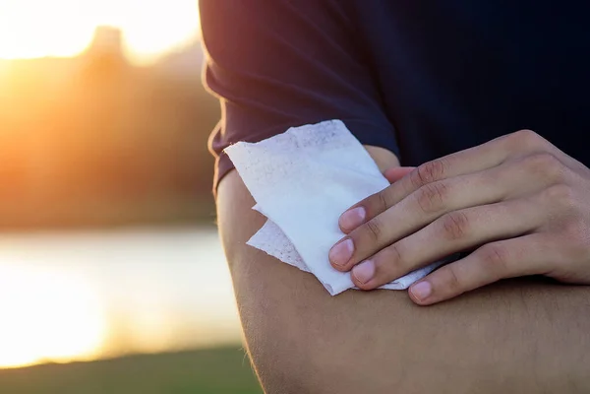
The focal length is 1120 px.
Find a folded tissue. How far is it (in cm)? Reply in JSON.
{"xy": [310, 195], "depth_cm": 47.5}
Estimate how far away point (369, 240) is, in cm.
44.7
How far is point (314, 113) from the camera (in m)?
0.50
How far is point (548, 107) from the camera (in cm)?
53.4
